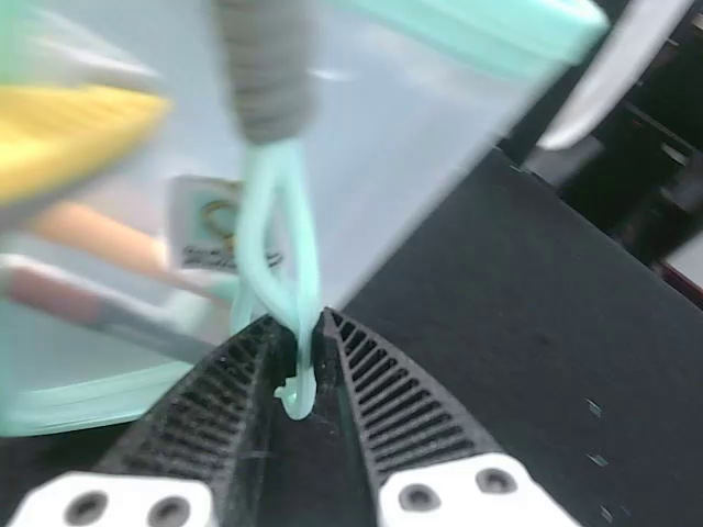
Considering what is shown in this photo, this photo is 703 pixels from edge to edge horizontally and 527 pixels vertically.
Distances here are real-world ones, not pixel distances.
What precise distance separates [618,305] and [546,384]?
11.1 centimetres

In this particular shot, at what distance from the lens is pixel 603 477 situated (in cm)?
27.6

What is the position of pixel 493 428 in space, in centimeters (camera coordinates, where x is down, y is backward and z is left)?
(9.6, -27.7, -8.2)

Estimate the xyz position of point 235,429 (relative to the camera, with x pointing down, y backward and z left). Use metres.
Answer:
(0.030, -0.087, 0.019)

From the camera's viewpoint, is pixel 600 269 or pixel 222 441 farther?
pixel 600 269

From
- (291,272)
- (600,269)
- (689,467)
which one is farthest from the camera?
(600,269)

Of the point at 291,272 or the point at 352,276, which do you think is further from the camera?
the point at 352,276

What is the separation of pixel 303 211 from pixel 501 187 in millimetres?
346

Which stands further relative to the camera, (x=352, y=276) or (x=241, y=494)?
(x=352, y=276)

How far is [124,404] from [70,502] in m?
0.178

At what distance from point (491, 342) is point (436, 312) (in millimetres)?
39

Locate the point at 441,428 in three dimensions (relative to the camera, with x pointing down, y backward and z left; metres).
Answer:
(0.030, -0.087, -0.017)

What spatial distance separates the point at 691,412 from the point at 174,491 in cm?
36.1

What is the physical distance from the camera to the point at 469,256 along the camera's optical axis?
0.361 m

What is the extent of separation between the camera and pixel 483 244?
1.230 ft

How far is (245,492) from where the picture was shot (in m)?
0.085

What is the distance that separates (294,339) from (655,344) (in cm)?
32.8

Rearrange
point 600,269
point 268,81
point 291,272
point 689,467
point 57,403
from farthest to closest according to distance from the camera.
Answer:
point 600,269, point 689,467, point 57,403, point 291,272, point 268,81

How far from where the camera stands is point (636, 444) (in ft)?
0.970

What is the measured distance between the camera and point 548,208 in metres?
0.427

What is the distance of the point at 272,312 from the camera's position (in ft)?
0.404

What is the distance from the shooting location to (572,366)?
321 mm

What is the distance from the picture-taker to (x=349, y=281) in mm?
316
